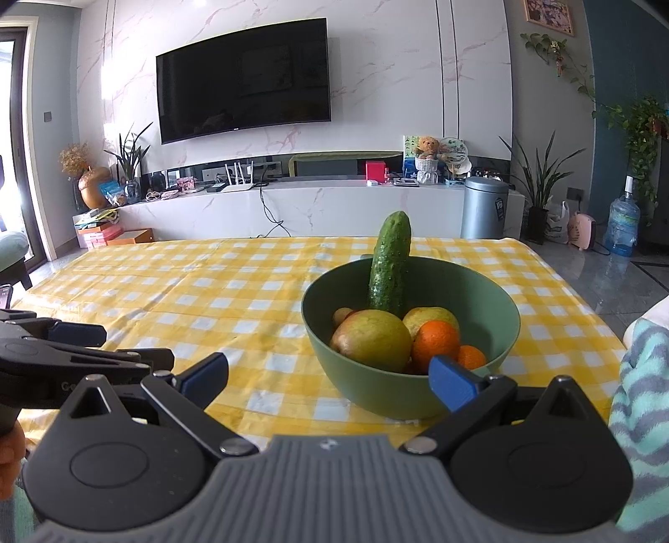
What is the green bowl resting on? A table with a yellow and white checked tablecloth
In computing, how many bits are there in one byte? Eight
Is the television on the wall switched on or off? Switched off
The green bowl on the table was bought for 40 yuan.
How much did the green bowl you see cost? 40 yuan
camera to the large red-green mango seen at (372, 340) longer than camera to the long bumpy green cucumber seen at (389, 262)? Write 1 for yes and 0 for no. 0
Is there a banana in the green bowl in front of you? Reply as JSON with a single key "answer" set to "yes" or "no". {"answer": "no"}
